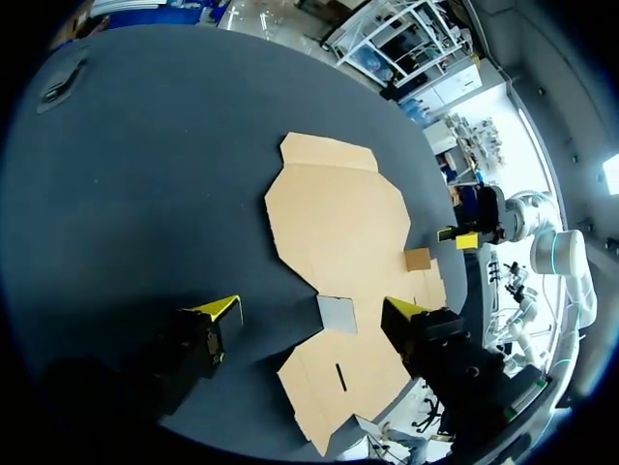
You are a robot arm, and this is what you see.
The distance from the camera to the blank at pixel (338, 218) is 236 millimetres.
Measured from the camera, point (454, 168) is 2945 millimetres away.
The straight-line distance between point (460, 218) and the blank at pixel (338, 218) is 4043 millimetres.
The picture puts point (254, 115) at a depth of 205 millimetres.
